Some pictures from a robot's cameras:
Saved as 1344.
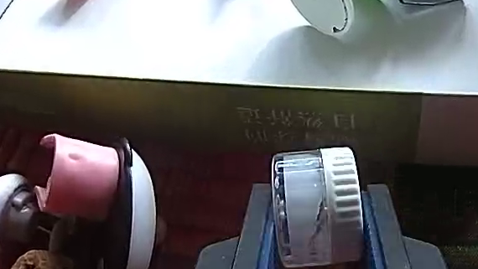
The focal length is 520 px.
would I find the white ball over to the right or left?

left

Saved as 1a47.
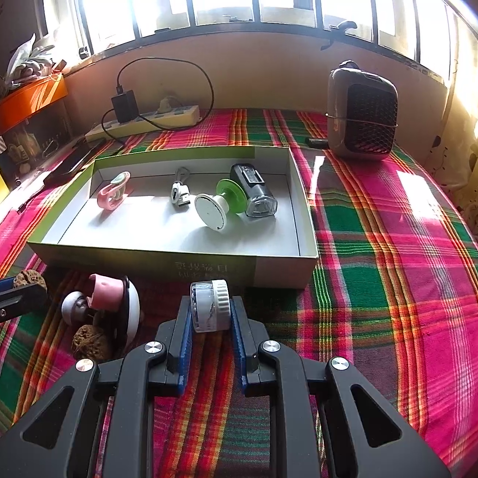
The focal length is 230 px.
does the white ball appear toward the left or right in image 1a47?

left

